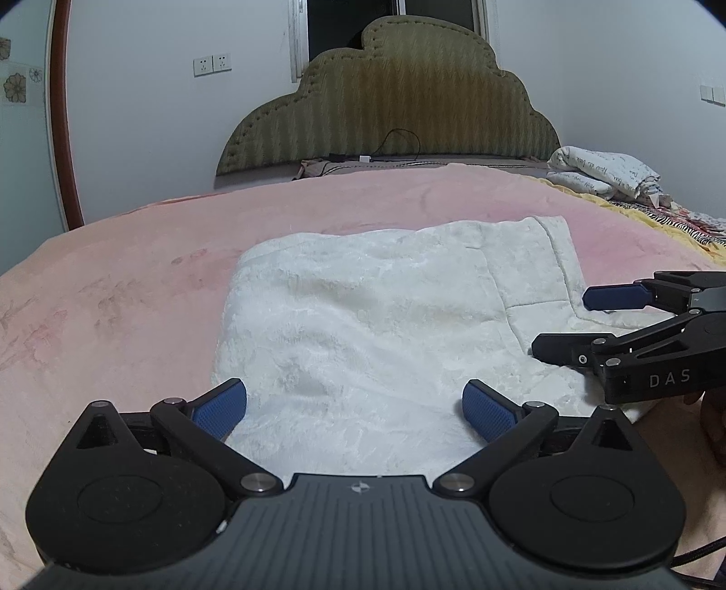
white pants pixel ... (363,318)
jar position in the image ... not in this picture
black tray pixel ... can't see any black tray
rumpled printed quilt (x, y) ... (603,172)
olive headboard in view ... Y
